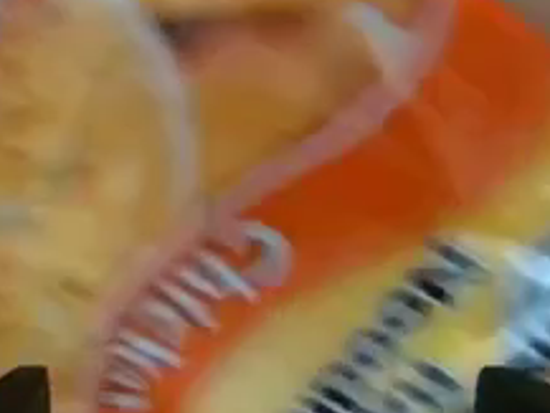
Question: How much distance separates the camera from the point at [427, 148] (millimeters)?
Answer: 121 mm.

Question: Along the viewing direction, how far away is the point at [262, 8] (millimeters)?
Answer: 118 mm.

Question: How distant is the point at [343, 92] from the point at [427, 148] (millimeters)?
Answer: 15 mm.

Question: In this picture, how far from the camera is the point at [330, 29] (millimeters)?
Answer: 117 mm.

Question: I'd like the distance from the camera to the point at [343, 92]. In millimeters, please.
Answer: 119 mm.

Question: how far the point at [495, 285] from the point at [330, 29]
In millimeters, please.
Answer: 46 mm.

